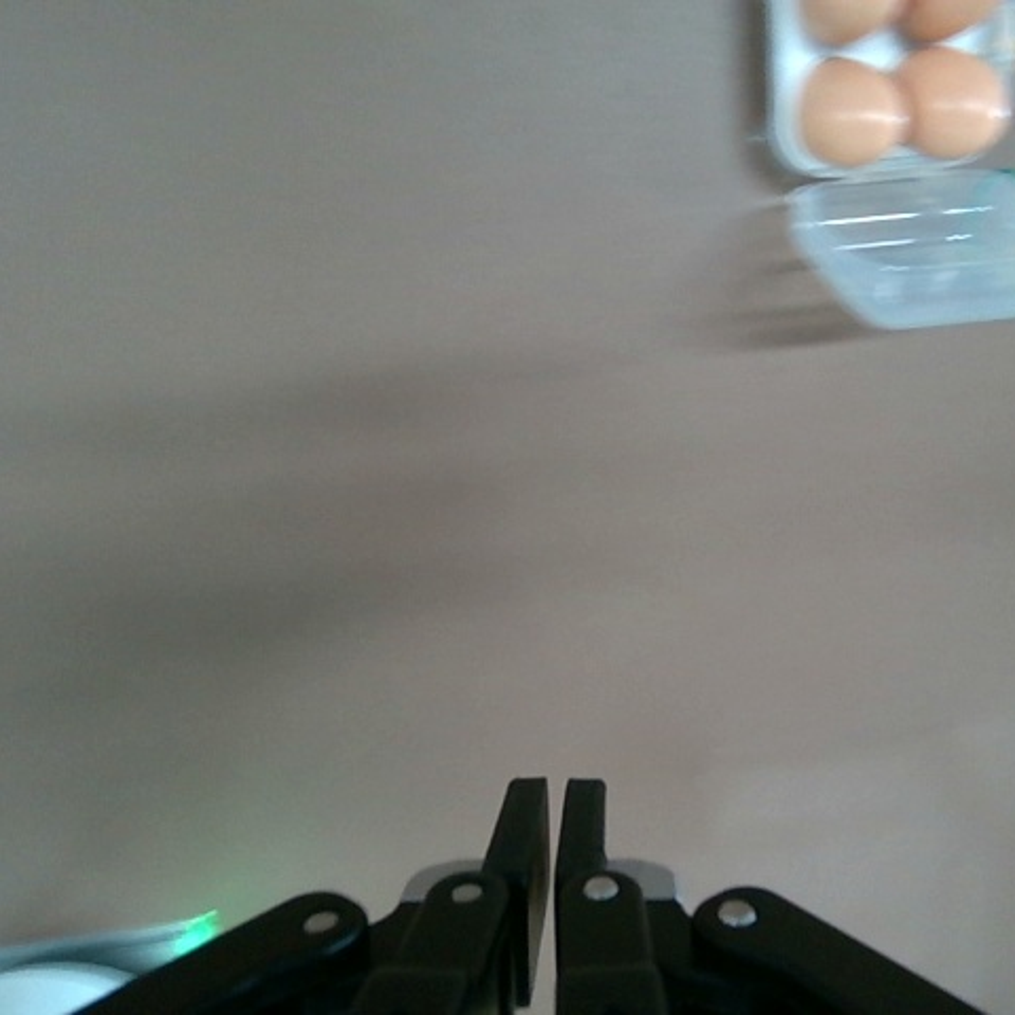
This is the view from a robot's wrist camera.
### How about the brown egg at (x=950, y=85), does it exceed 0.09 meters across?
No.

